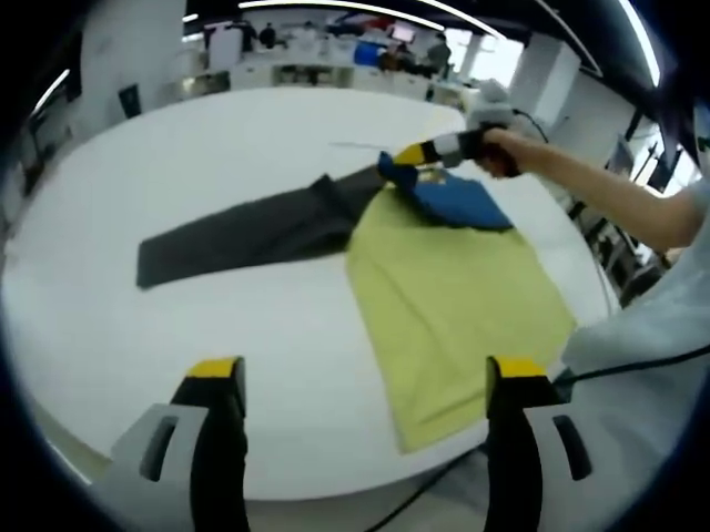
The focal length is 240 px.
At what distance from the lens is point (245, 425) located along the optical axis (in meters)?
0.154

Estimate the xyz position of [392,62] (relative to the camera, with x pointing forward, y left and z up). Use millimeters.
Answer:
(1728, -280, 1957)

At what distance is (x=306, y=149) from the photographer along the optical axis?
441mm

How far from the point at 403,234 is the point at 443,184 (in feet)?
0.623

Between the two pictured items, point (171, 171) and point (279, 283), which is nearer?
point (279, 283)

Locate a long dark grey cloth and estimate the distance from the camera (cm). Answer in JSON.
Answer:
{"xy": [244, 227], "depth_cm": 28.7}

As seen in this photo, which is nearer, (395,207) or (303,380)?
(303,380)

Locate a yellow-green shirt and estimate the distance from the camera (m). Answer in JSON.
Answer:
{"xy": [455, 294], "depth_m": 0.285}

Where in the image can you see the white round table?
(165,144)

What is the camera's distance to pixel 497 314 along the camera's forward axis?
0.912 ft

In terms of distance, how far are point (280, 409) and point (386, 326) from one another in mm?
140

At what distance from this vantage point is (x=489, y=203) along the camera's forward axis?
434mm

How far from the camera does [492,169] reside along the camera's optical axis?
0.284 m

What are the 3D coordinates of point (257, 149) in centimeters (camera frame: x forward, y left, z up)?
(41.8, 22.2, 23.0)

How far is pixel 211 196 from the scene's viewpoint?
1.027ft

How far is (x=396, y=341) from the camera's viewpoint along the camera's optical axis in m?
0.236

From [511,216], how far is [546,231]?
12.7 cm

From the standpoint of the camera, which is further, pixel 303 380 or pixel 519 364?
pixel 303 380

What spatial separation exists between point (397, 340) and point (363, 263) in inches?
4.02

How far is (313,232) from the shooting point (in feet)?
0.997
